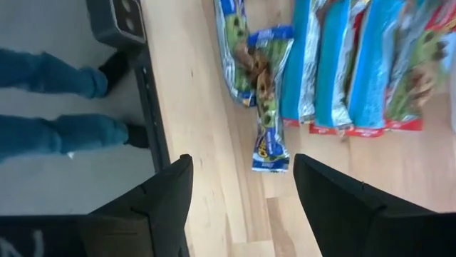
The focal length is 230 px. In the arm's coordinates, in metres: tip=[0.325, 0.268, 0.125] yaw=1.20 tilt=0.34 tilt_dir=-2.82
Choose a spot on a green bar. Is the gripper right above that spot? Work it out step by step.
Green bar: pixel (267, 107)
Where the gripper would land: (264, 136)
Gap right in the image ≈ 0.003 m
Gap up in the image ≈ 0.026 m
Image right, in the arm's axes = (cos(yaw), sin(yaw)) = (cos(1.20), sin(1.20)) = (0.362, 0.932)
Image up, in the arm's axes = (-sin(yaw), cos(yaw)) = (-0.932, 0.362)
Move = gap right × image right + gap up × image up = 0.003 × (0.362, 0.932) + 0.026 × (-0.932, 0.362) = (-0.023, 0.012) m
Goal = tip + move = (0.325, 0.268) + (-0.023, 0.012) = (0.302, 0.280) m
Length of the move = √((-0.023)² + 0.012²) = 0.026 m
Lined up (within 0.02 m)? 0.026 ≥ 0.02, so no
